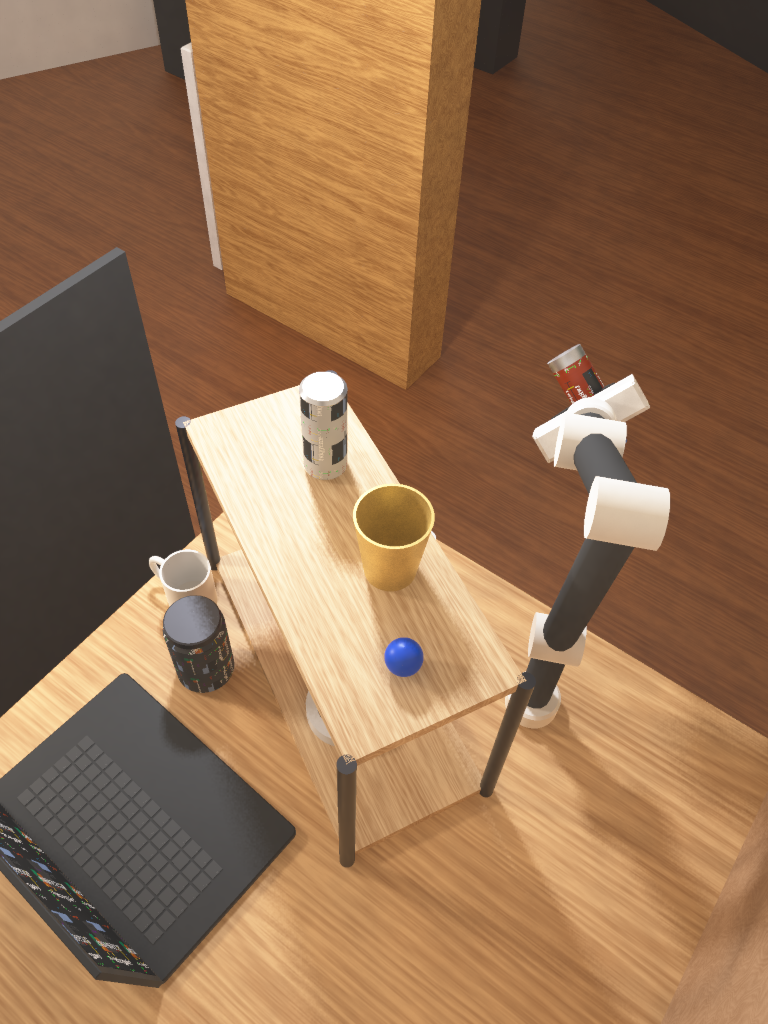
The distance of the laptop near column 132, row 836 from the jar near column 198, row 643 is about 9.9 in.
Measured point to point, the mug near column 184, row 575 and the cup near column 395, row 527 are 18.9 in apart.
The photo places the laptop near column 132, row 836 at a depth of 42.3 in.
